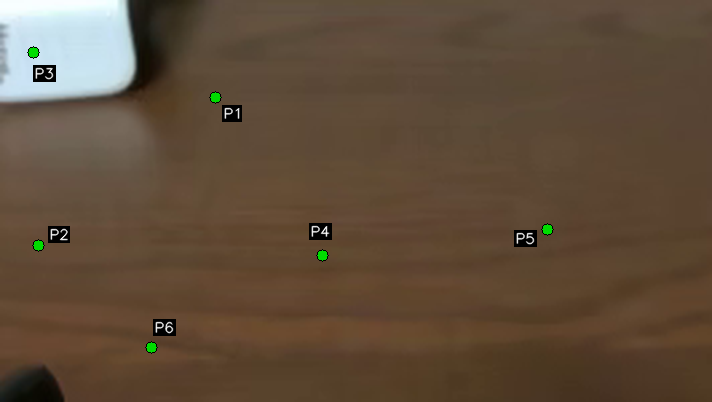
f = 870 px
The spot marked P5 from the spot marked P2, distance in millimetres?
220
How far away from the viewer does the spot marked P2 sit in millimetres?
402
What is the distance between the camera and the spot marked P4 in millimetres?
378
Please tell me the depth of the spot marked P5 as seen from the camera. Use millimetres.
376
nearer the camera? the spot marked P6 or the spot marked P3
spot marked P6
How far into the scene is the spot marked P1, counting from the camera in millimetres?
492
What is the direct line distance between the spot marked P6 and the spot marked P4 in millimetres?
76
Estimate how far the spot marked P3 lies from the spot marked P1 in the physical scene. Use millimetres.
96
